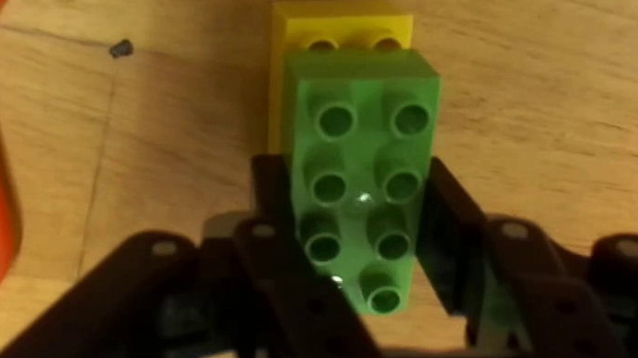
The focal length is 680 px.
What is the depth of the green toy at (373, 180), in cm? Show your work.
Real span ≈ 3.0 cm
Edge pixels: (290, 176), (424, 183)
Span in pixels = √((424 - 290)² + (183 - 176)²) = 134 px
Depth = focal length × real span / span in pixels = 680 × 3.0 / 134 = 15.2 cm
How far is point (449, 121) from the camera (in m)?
0.20
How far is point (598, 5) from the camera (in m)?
0.19
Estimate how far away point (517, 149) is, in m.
0.21
